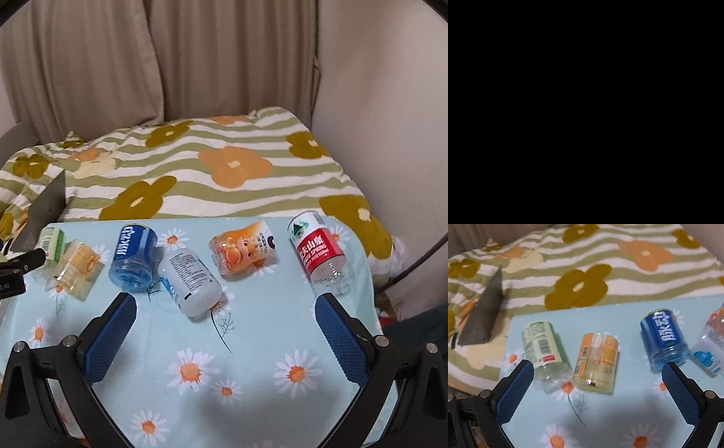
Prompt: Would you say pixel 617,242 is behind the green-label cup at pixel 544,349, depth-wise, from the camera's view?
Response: yes

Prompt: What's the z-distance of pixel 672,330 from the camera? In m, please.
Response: 0.200

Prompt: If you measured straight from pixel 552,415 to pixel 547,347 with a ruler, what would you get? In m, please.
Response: 0.117

